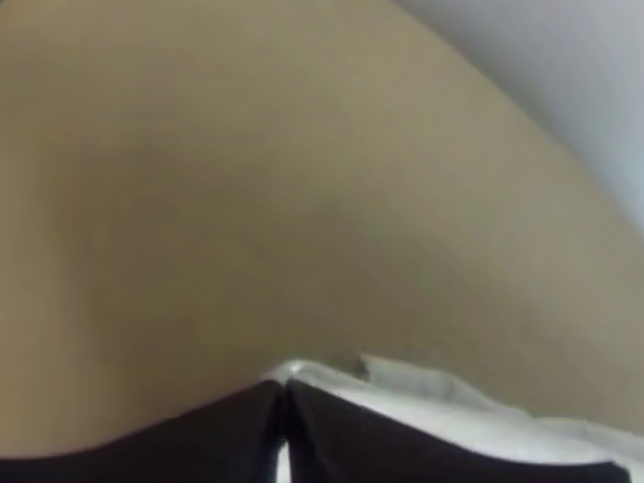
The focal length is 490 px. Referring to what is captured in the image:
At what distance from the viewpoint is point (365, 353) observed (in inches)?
7.11

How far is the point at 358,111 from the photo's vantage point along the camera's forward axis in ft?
0.70

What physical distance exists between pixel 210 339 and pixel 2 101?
113mm

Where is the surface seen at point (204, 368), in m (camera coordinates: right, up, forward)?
(-0.038, -0.041, 0.150)

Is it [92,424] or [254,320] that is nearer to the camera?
[92,424]

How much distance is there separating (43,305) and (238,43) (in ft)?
0.43

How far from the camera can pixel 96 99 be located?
6.21 inches

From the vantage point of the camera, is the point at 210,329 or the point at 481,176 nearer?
the point at 210,329

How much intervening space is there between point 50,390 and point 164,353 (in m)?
0.04

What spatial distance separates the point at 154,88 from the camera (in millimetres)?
170

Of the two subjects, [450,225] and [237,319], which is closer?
[237,319]

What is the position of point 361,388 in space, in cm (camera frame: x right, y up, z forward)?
(1.5, -5.4, 17.4)

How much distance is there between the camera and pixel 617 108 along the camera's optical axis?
1.198ft

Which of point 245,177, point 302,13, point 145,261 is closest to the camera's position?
point 145,261

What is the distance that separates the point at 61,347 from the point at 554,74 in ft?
1.32

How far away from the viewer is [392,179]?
0.695 feet

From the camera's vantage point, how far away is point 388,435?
68 mm

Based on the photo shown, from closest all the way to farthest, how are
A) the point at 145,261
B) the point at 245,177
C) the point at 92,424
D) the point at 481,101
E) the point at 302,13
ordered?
1. the point at 92,424
2. the point at 145,261
3. the point at 245,177
4. the point at 302,13
5. the point at 481,101

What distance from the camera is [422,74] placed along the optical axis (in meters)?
0.25

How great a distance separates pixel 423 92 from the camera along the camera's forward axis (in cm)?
24.1

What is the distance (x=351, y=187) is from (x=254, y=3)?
0.10 metres

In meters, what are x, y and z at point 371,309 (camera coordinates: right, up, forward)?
(0.019, -0.026, 0.187)

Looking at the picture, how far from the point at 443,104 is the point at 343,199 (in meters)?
0.10
